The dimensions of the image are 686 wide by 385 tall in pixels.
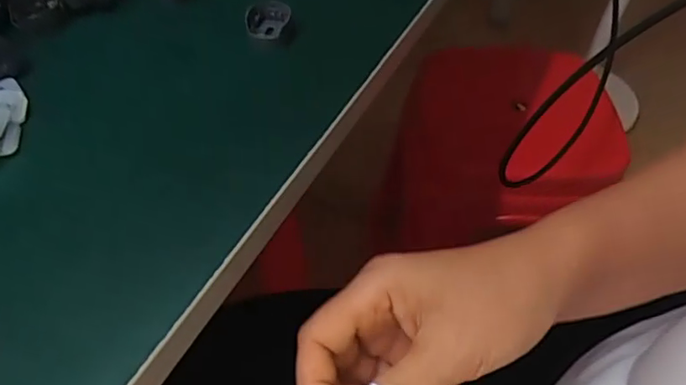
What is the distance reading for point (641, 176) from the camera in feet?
1.04

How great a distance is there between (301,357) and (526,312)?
0.321ft

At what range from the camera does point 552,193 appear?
2.373 feet

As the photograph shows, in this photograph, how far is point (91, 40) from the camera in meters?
0.32

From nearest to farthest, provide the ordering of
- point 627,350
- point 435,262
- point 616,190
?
point 435,262 → point 616,190 → point 627,350

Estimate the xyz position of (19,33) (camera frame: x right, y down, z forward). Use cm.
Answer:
(-18.3, -9.0, 31.6)

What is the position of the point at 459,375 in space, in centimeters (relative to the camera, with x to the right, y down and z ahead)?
(4.8, 7.5, 23.4)

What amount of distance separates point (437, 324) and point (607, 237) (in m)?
0.10

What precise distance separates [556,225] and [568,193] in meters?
0.48

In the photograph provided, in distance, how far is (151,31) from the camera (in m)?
0.33

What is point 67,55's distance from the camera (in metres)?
0.31

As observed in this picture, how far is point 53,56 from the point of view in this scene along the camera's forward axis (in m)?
0.31

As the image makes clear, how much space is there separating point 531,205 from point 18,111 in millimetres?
610

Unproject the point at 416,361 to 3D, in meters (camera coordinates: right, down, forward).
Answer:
(0.030, 0.070, 0.235)

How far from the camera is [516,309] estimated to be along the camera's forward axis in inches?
9.53

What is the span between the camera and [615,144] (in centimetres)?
72.9

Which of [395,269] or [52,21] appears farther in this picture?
[52,21]

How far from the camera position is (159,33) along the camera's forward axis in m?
0.32

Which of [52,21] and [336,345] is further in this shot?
[52,21]

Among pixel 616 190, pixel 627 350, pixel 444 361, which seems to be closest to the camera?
pixel 444 361

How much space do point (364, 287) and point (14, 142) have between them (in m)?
0.17

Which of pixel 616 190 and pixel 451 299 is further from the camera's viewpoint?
pixel 616 190

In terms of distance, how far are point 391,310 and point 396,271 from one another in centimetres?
1.7
